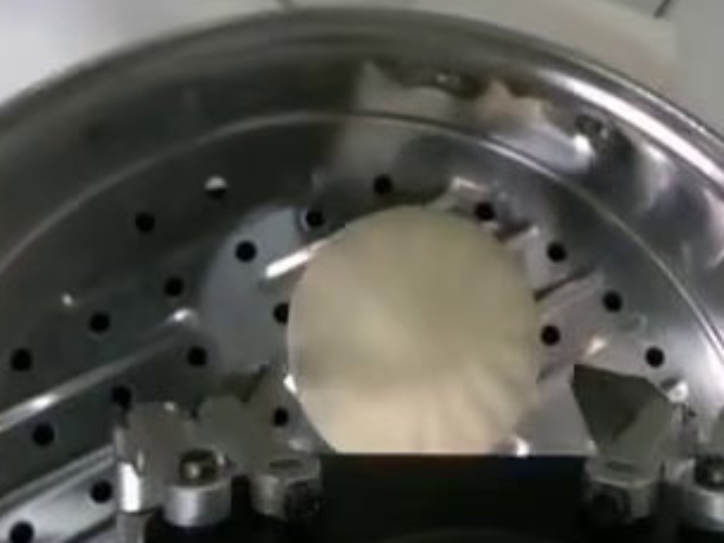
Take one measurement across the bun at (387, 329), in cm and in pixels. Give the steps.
True size ≈ 7.3 cm
Opposite edges: (286, 329), (541, 329)
Apparent size = 541 - 286 = 255 px
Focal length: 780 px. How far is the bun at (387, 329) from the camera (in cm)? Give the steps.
Distance from the camera = focal length × true size / apparent size = 780 × 7.3 / 255 = 22.3 cm
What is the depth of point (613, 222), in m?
0.257
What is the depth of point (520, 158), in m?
0.262
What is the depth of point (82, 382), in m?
0.238
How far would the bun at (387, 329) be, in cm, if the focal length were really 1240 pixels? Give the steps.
Distance from the camera = focal length × true size / apparent size = 1240 × 7.3 / 255 = 35.5 cm
